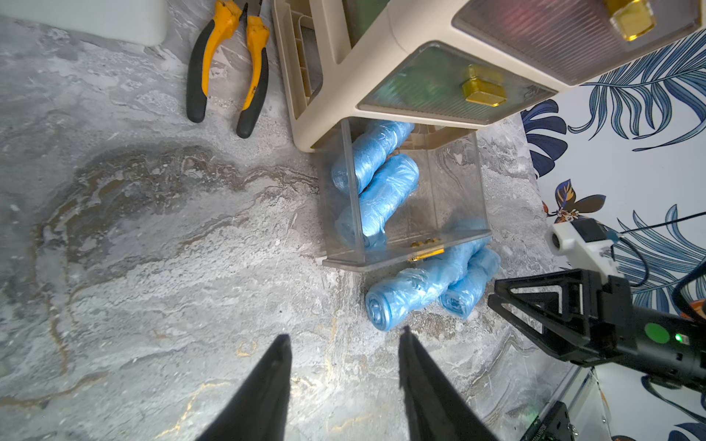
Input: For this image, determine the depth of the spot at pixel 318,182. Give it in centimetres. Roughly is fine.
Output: About 24 cm.
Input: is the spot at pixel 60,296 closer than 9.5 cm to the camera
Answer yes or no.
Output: no
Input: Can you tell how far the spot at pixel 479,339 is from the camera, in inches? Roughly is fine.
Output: Depth: 14 in.
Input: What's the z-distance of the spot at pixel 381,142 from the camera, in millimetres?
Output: Somewhere near 234 mm.
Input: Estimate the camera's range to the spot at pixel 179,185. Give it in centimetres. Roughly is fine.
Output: 18 cm, roughly.
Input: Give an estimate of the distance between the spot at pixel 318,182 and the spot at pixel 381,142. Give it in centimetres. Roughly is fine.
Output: Estimated: 7 cm.
